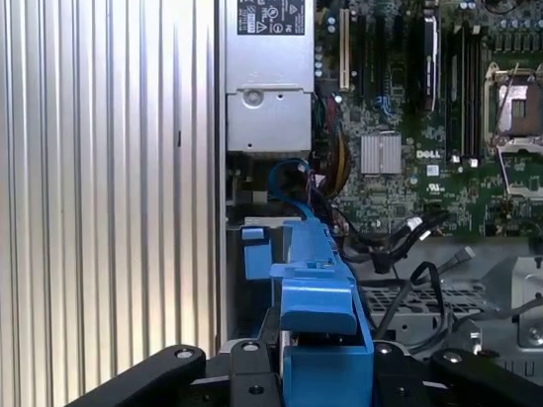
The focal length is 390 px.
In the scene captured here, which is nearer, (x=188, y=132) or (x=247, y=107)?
(x=247, y=107)

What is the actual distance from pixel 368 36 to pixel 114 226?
36.4 cm

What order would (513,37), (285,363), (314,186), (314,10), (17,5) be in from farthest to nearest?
(17,5)
(513,37)
(314,186)
(314,10)
(285,363)

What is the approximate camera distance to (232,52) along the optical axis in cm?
28.8

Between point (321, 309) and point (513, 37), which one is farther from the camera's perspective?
point (513, 37)

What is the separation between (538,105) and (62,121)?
54.2 centimetres

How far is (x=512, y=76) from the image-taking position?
41.8cm

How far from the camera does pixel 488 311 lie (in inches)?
12.96

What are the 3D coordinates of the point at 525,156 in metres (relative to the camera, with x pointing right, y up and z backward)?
(0.284, 0.052, -0.427)

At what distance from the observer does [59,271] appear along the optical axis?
469 millimetres

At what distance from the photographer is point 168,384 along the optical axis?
9.7cm

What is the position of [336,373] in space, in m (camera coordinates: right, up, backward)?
(0.017, -0.044, -0.100)

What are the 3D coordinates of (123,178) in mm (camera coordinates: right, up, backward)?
(-174, 30, -462)

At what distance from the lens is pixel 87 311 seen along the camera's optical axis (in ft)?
1.541

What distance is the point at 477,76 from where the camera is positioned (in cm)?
41.6

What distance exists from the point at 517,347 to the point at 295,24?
347 millimetres

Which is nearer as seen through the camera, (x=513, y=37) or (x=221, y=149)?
(x=221, y=149)

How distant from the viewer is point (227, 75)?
289 mm

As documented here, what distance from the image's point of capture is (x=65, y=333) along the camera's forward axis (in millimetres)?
475

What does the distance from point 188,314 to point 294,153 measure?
264 mm

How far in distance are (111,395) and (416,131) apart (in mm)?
411

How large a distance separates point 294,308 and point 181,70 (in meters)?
0.413

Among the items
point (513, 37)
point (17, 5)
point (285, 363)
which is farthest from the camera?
point (17, 5)
